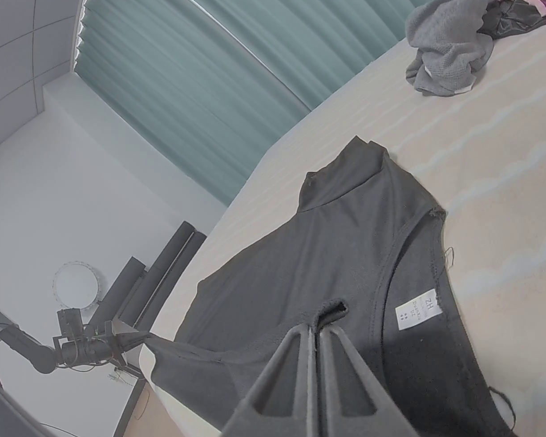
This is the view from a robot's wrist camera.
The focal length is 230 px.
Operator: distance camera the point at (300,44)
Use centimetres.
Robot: about 130.2 cm
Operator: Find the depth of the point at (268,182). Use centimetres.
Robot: about 82.3 cm
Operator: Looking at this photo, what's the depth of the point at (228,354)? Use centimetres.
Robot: about 27.2 cm
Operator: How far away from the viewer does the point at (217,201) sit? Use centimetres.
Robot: about 281.9 cm
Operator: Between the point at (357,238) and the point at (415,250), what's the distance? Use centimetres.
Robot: about 7.3 cm
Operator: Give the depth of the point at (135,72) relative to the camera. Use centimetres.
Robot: about 186.3 cm
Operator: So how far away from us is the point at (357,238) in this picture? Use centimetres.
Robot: about 23.4 cm
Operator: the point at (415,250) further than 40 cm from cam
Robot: no
